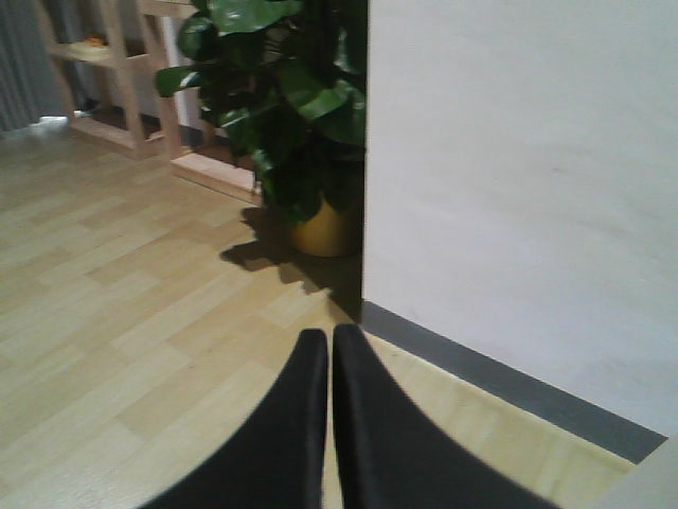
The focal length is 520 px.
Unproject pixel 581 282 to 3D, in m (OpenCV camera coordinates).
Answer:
(0.505, 0.099, 1.060)

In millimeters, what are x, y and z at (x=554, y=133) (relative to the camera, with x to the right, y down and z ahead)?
(416, -184, 975)

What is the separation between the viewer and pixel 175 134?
100.00 inches

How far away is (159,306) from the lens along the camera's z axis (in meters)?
1.644

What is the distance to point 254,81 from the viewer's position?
5.247 ft

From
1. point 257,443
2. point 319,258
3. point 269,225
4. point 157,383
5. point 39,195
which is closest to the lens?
point 257,443

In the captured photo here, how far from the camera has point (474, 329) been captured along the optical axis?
1280mm

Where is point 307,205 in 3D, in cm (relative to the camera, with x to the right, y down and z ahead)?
(-6.4, -8.6, 162.8)

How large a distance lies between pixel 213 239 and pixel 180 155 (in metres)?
0.754

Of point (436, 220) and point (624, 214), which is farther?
point (436, 220)

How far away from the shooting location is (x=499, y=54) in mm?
978

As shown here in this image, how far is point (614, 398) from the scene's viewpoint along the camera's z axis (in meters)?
1.118

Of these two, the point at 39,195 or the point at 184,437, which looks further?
the point at 39,195

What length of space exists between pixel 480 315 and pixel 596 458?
0.392 meters

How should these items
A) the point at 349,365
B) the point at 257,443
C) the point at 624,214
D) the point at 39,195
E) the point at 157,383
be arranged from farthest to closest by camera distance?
the point at 39,195, the point at 157,383, the point at 624,214, the point at 349,365, the point at 257,443

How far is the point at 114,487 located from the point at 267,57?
1.113 m

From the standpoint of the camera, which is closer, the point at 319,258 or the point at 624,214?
the point at 624,214

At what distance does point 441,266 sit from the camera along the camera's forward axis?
1.268 m

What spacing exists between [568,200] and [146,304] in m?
1.246

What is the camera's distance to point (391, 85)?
1.146 m

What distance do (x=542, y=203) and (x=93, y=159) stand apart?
2.363m

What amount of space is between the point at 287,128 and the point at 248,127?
0.357ft

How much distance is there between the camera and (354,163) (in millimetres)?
1592
